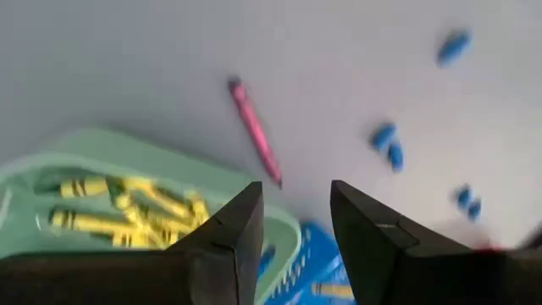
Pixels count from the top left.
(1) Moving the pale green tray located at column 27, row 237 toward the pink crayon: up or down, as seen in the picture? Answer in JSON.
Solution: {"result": "up"}
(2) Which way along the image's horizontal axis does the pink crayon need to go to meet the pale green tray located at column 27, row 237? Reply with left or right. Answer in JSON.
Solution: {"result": "left"}
